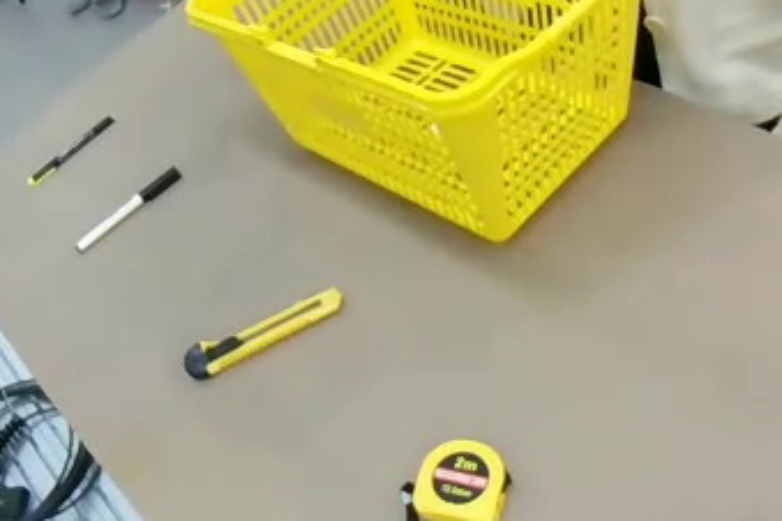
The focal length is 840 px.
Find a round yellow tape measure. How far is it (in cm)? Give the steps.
Pixel: (462, 482)
Opposite edges: (406, 515), (506, 469)
Size in pixels = √((506 - 406)² + (515 - 469)²) = 110 px
Actual size ≈ 7.6 cm
Distance from the camera = focal length · actual size / size in pixels = 840 · 7.6 / 110 = 58.0 cm
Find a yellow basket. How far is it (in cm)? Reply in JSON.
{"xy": [437, 38], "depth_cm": 85.5}
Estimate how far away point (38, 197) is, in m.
0.944
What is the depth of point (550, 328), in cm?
62.3
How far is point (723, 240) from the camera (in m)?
0.621
